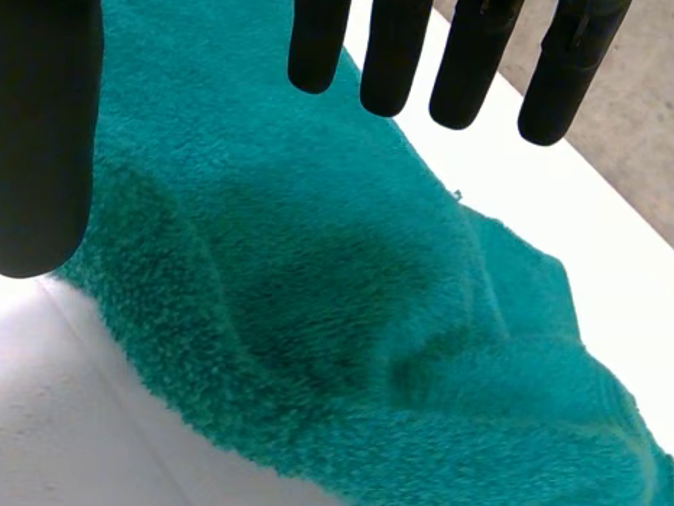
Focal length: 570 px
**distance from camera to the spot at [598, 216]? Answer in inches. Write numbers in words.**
Twenty inches.

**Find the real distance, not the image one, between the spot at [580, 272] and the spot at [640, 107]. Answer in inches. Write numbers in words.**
Eight inches.

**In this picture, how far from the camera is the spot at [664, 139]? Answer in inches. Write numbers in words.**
Twenty-one inches.

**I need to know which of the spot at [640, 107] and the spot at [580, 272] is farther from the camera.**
The spot at [640, 107].

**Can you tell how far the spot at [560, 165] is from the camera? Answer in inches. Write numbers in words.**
Twenty-one inches.

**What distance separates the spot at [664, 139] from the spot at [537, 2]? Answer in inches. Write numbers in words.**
Seven inches.

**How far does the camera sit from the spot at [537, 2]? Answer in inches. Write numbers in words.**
Twenty-two inches.

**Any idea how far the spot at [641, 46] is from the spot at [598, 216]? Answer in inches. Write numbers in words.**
Six inches.

